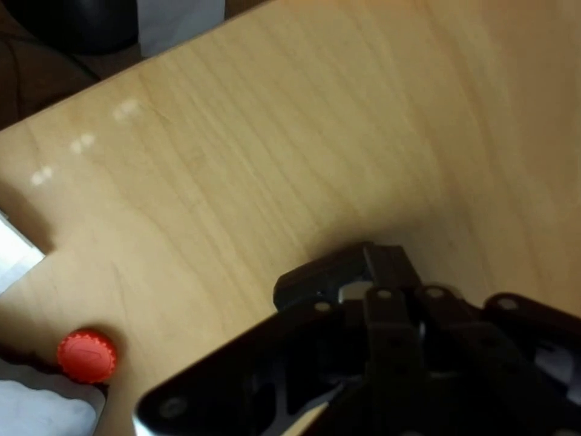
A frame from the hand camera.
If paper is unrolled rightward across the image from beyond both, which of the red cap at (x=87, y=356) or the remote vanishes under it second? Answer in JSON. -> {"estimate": "the remote"}
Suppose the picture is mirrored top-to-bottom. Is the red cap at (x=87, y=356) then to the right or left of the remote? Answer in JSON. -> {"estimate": "left"}
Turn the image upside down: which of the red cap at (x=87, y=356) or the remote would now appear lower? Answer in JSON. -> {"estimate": "the remote"}
